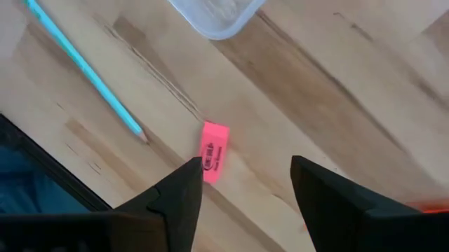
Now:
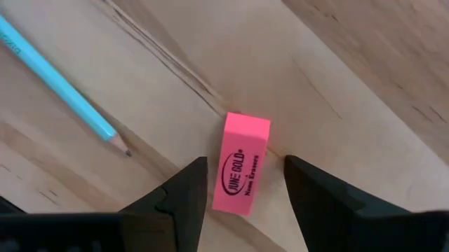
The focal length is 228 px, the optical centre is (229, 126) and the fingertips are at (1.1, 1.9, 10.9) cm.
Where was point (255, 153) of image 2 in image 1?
[219, 145]
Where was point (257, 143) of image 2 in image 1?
[221, 139]
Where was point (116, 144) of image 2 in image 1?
[141, 137]
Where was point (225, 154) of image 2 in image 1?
[203, 145]
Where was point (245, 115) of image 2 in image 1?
[215, 124]
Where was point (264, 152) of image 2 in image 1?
[225, 145]
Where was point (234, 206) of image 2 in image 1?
[207, 177]
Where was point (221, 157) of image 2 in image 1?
[201, 146]
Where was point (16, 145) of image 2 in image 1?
[80, 134]
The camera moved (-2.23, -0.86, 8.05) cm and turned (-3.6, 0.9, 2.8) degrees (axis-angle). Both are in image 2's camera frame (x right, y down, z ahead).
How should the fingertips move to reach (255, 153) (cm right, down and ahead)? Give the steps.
In image 1: (219, 145)
Lens distortion: small
With the camera's turn undone = (219, 145) rotated by (3.6, -0.9, -2.8) degrees = (216, 131)
Parallax in x = 216 - 255 = -39 px
Pixels from centre = 216 - 229 = -13 px
Depth = (focal length * move right - pixels from centre * move ahead) / parallax = (228 * (-2.23) - (-13) * 8.05) / (-39) = (-508.44 - (-104.65)) / (-39) = -403.79 / (-39) = 10.4 cm
Right of the camera = (x - centre x) * depth / focal length = (255 - 229) * 10.4 / 228 = 1.2 cm
Down from the camera = (y - centre y) * depth / focal length = (153 - 126) * 10.4 / 228 = 1.2 cm
From the fingertips = (right, down, depth) - fingertips = (1.2, 1.2, 10.4) - (1.1, 1.9, 10.9) = (0.1, -0.7, -0.5) cm
Between the fingers? yes
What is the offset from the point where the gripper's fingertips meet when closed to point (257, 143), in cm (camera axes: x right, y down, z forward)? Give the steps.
In image 1: (221, 139)
Lens distortion: small
With the camera's turn undone = (221, 139) rotated by (3.6, -0.9, -2.8) degrees = (218, 125)
Parallax in x = 218 - 257 = -39 px
Pixels from centre = 218 - 229 = -11 px
Depth = (focal length * move right - pixels from centre * move ahead) / parallax = (228 * (-2.23) - (-11) * 8.05) / (-39) = (-508.44 - (-88.55)) / (-39) = -419.89 / (-39) = 10.8 cm
Right of the camera = (x - centre x) * depth / focal length = (257 - 229) * 10.8 / 228 = 1.3 cm
Down from the camera = (y - centre y) * depth / focal length = (143 - 126) * 10.8 / 228 = 0.8 cm
From the fingertips = (right, down, depth) - fingertips = (1.3, 0.8, 10.8) - (1.1, 1.9, 10.9) = (0.2, -1.1, -0.1) cm
Between the fingers? maybe
